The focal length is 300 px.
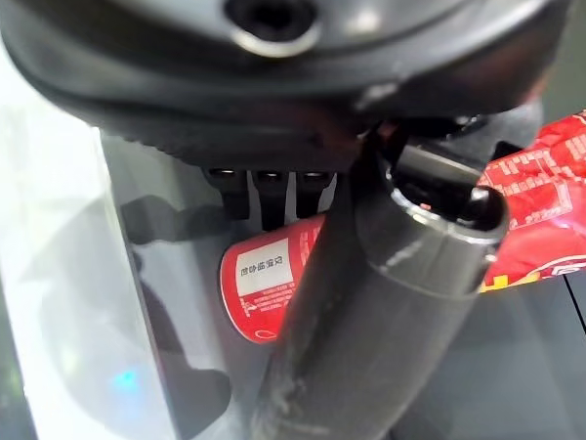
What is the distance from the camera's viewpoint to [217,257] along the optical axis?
0.177 metres

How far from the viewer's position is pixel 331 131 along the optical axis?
60 mm

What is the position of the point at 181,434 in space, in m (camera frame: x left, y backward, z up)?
(0.048, -0.130, -0.093)

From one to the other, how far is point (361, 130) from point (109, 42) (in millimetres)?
45

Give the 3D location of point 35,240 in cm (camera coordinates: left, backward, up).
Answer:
(9.9, -12.0, -0.8)

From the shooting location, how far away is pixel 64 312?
11.8cm

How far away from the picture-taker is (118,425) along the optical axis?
0.377ft

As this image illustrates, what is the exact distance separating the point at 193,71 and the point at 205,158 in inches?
1.39

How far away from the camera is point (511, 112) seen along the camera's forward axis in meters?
0.063

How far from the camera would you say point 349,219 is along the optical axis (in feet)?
0.223

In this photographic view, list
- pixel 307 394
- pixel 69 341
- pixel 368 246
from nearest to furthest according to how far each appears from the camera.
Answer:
pixel 368 246 < pixel 307 394 < pixel 69 341

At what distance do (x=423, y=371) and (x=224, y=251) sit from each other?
0.133 m

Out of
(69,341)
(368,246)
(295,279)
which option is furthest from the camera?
(295,279)

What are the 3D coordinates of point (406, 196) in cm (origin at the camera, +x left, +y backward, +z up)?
(-2.6, -6.7, 0.5)

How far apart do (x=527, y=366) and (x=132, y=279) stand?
0.342 metres

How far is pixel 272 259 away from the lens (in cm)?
15.7

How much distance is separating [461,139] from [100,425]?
153 millimetres

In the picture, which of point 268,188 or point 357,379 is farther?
point 268,188

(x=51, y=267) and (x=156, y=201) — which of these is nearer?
(x=51, y=267)

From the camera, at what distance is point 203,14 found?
0.141 ft

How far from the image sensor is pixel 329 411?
8.2cm

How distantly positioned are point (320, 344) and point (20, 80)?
15.4cm
